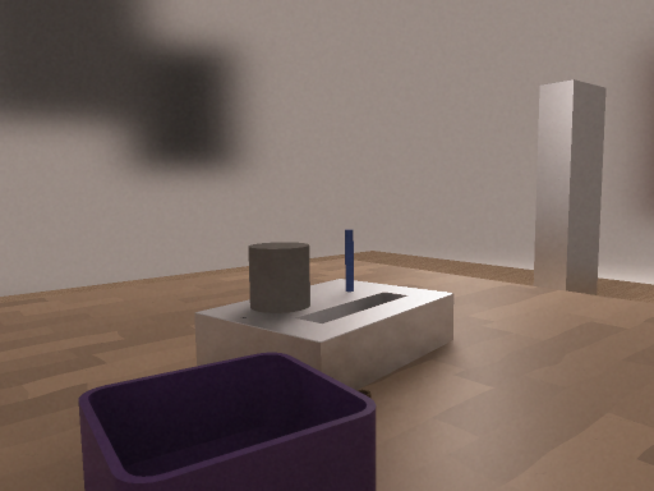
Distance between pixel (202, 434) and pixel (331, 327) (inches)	4 inches
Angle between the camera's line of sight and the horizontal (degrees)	6 degrees
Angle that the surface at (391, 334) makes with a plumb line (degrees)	0 degrees
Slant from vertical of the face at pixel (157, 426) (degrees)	0 degrees
